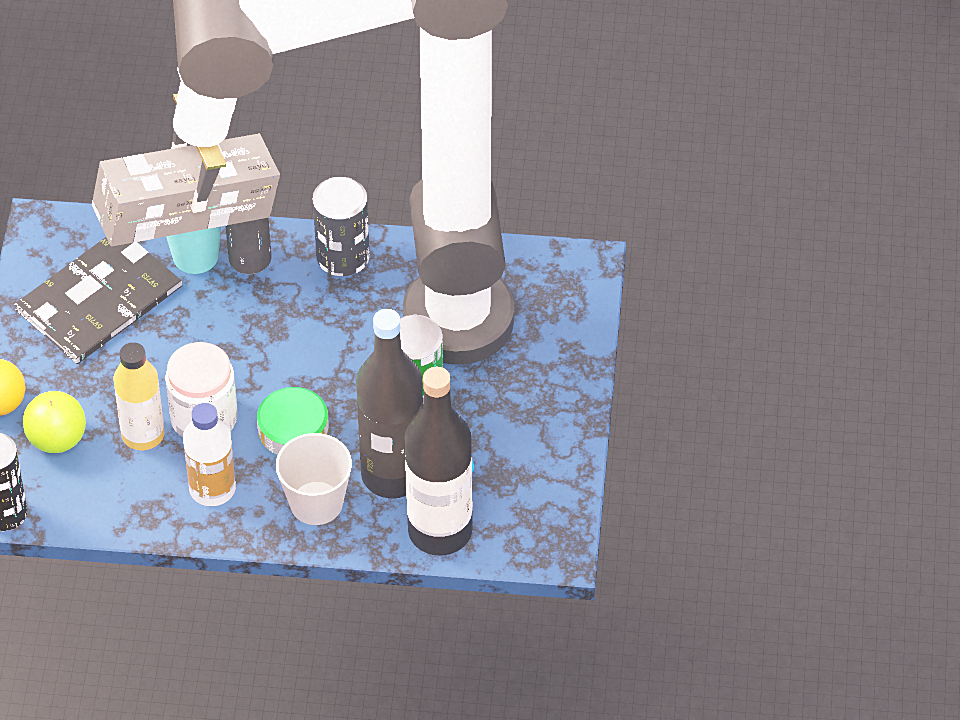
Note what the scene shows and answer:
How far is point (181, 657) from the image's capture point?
5.125 m

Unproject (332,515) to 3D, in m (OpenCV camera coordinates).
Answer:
(-0.173, 0.183, 4.459)

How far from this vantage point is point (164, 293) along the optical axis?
4659 millimetres

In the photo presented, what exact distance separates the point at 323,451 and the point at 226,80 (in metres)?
0.520

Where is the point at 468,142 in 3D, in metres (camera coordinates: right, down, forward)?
(-0.013, -0.247, 4.312)

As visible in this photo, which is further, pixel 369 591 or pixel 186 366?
pixel 369 591

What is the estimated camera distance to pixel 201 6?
13.575 ft

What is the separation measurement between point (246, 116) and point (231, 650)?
944 millimetres

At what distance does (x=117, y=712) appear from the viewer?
5074 mm

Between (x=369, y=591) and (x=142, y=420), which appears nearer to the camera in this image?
(x=142, y=420)

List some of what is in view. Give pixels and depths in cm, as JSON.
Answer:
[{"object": "box", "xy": [171, 186], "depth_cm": 433.4}, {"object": "can", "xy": [341, 226], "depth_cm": 460.2}]

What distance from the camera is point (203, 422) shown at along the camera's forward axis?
4.372 m

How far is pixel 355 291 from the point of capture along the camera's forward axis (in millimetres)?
4673

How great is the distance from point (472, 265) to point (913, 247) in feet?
4.102

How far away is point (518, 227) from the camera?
556.3cm

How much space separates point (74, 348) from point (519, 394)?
1.785 ft

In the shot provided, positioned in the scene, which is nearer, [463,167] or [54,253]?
[463,167]

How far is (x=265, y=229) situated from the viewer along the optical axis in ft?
15.206
